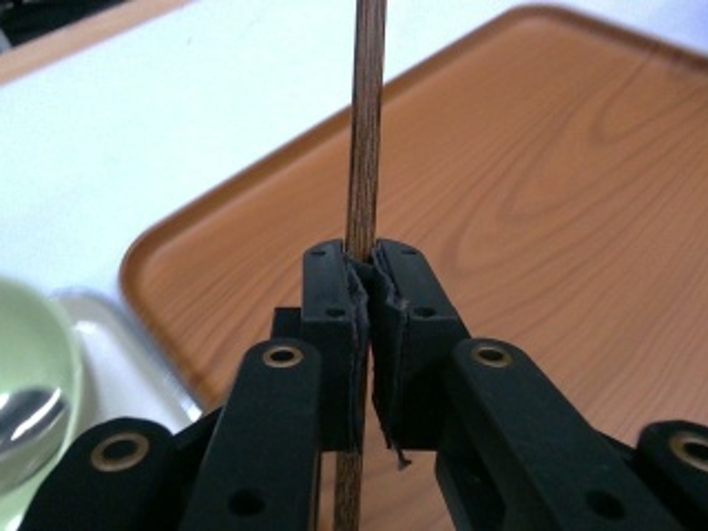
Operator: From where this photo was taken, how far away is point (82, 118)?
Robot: Point (82, 118) has a depth from the camera of 32 cm.
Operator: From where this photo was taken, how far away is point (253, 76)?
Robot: Point (253, 76) has a depth from the camera of 35 cm.
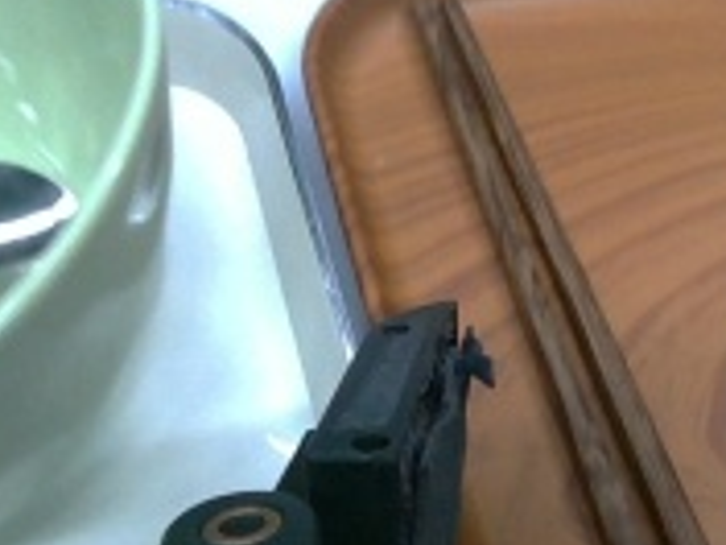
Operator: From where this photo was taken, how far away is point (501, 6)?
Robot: Point (501, 6) has a depth from the camera of 21 cm.
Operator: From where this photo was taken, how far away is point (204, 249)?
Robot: Point (204, 249) has a depth from the camera of 18 cm.
